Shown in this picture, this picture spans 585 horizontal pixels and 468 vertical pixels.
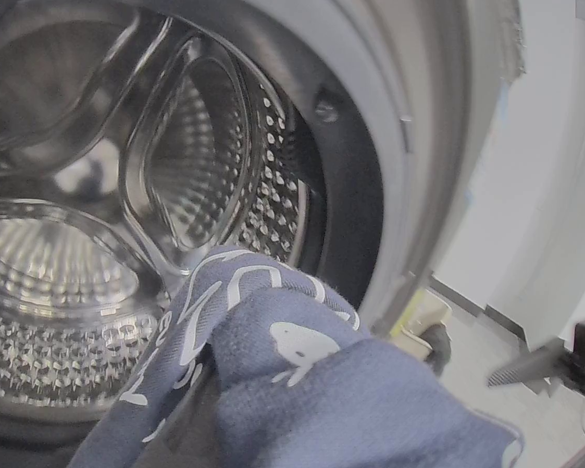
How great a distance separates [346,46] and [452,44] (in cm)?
9.1

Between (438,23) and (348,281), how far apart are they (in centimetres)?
15.7

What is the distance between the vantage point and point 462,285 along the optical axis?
2.193 metres

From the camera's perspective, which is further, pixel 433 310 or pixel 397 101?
pixel 433 310

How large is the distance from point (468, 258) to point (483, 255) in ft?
0.420

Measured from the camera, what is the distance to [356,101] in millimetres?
86

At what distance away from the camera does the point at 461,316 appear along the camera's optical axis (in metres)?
1.984

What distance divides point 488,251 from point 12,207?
2.727m

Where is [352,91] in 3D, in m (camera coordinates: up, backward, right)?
(0.046, -0.082, 0.021)

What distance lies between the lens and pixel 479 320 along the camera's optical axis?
204.9 cm

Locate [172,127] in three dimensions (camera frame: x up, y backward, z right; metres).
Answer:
(0.141, -0.316, -0.156)

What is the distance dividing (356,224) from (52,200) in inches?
13.58

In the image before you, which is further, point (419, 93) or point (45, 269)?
point (45, 269)

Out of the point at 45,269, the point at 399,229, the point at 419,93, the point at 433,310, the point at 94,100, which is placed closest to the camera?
the point at 419,93

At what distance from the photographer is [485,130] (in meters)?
0.193

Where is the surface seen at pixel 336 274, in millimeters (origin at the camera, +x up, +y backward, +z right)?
(-28, -186, 30)

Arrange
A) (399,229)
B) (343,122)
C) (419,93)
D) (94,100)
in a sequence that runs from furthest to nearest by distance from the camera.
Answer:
(94,100), (399,229), (419,93), (343,122)

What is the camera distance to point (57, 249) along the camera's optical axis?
27.8 centimetres

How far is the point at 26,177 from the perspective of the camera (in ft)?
0.711

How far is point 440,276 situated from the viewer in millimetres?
2293

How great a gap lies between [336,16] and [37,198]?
0.366 m

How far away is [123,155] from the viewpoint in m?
0.283

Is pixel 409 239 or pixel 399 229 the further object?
pixel 409 239
